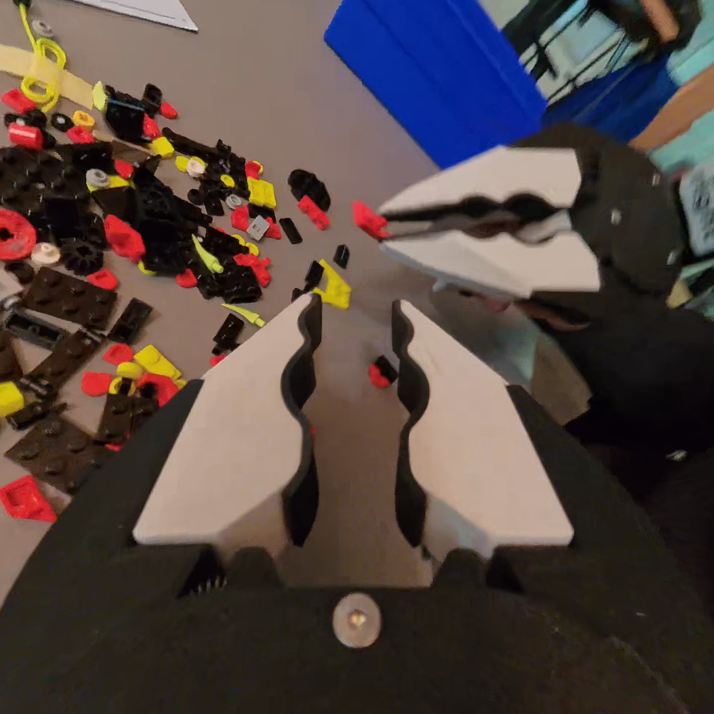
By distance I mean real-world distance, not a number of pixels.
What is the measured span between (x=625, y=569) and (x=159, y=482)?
0.247 ft

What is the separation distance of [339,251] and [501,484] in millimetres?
212

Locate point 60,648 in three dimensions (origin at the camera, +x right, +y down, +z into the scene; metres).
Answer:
(-0.037, 0.036, 0.053)

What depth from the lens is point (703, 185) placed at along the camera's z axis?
0.187m

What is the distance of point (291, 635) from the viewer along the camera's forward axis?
50mm

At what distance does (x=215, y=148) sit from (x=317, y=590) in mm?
227

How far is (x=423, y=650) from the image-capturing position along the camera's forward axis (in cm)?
4.9

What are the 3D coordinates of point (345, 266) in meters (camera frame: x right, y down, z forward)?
(-0.008, -0.059, 0.261)

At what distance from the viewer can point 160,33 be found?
233 millimetres

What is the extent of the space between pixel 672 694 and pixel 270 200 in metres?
0.241

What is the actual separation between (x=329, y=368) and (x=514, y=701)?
0.587 feet

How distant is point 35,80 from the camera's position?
0.167m

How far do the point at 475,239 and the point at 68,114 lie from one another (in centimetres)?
18.0

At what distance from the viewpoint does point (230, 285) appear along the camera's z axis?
0.615 ft

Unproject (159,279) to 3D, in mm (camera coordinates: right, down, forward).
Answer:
(-83, -33, 172)

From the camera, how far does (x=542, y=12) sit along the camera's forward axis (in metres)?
1.282

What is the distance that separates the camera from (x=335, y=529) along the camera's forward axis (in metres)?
0.182

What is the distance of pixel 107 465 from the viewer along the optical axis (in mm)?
76
